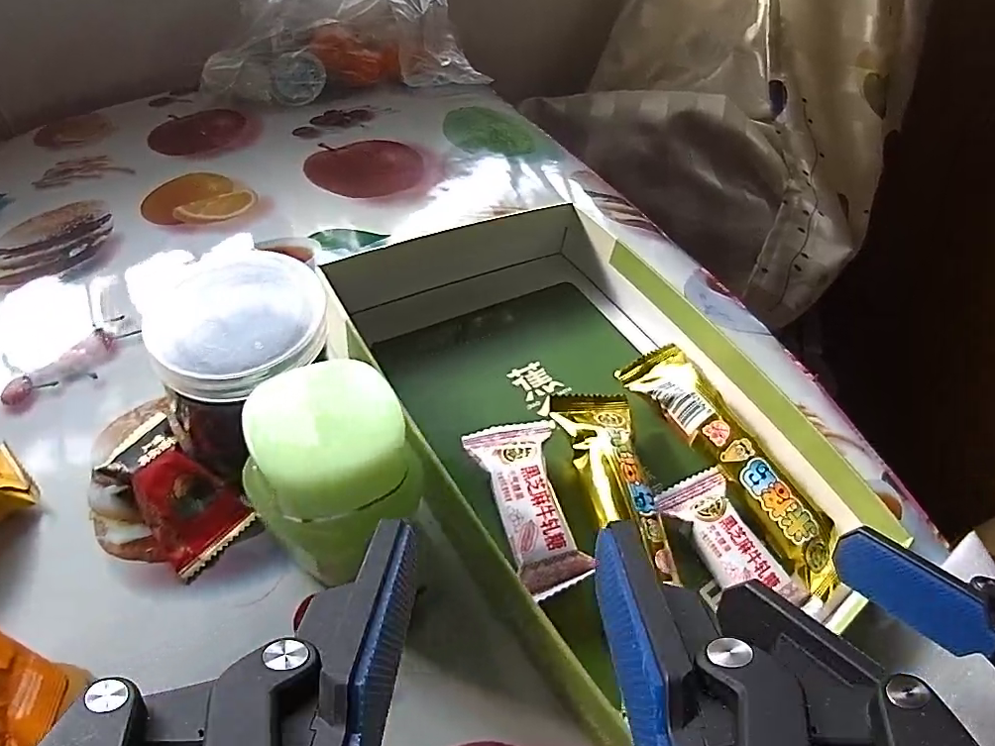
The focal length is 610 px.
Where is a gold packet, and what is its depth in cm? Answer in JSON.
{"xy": [606, 463], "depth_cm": 22.3}
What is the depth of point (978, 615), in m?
0.11
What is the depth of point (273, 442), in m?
0.17
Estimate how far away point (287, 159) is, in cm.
39.0
